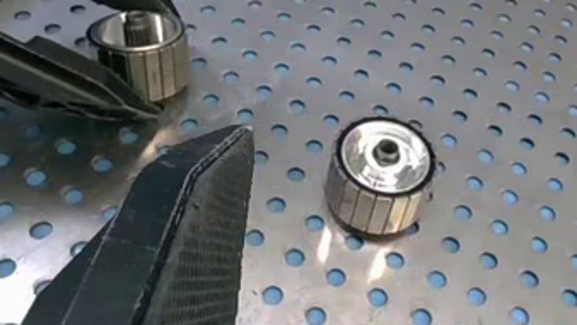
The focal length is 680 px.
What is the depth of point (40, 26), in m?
0.274
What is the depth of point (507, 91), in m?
0.296
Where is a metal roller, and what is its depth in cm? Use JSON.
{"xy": [381, 161], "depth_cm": 22.4}
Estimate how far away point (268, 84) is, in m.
0.274
